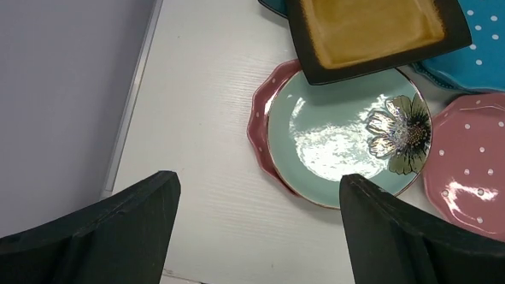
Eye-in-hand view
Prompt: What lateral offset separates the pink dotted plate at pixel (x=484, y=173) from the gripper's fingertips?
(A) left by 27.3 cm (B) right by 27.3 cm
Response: B

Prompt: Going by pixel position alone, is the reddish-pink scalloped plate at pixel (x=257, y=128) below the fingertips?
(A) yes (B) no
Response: B

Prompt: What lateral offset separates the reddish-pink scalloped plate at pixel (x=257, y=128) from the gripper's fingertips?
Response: left by 1.2 cm

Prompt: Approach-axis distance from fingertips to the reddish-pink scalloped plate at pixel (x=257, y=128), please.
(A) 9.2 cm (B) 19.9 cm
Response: B

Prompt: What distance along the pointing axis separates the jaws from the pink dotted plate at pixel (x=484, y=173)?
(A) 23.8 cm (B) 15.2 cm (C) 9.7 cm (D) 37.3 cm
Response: B

